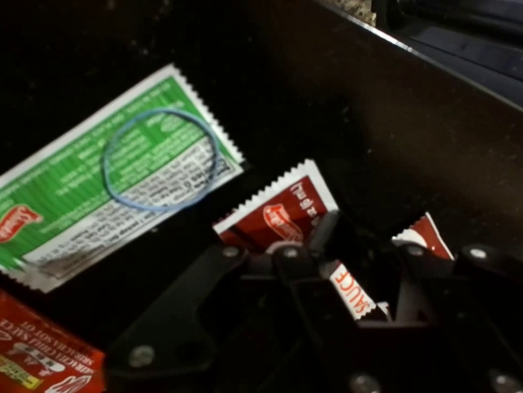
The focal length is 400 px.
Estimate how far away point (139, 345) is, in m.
0.087
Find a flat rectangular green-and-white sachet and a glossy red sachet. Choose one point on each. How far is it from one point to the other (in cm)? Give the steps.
Flat rectangular green-and-white sachet: pixel (86, 182), depth ≈ 13.2 cm
Glossy red sachet: pixel (9, 344), depth ≈ 15.6 cm
Gap in the image plane ≈ 7.4 cm
Depth gap = 15.6 - 13.2 = 2.4 cm
Straight-line distance = sqrt(gap in the image plane^2 + depth gap^2) = sqrt(7.4^2 + 2.4^2) = 7.8 cm
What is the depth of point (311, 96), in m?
0.135
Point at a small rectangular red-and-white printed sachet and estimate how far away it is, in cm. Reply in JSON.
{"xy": [273, 210], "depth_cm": 15.3}
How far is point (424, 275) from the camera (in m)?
0.123
